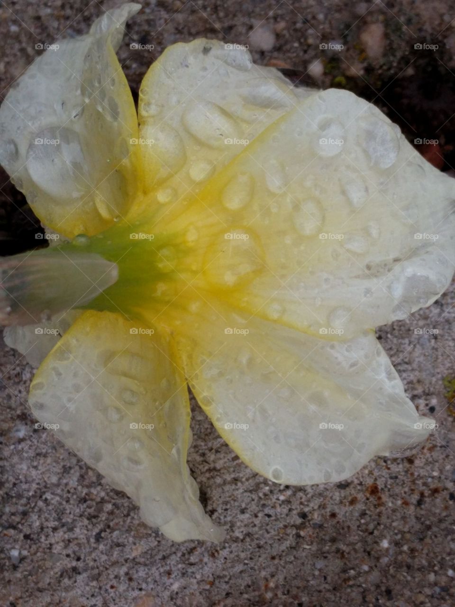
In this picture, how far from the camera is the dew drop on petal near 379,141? 0.119 meters
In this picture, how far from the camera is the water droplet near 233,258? 0.123 meters
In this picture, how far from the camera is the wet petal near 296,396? 0.127 meters
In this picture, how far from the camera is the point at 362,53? 0.166 meters
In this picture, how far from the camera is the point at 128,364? 0.130 meters
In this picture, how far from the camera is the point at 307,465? 0.128 meters
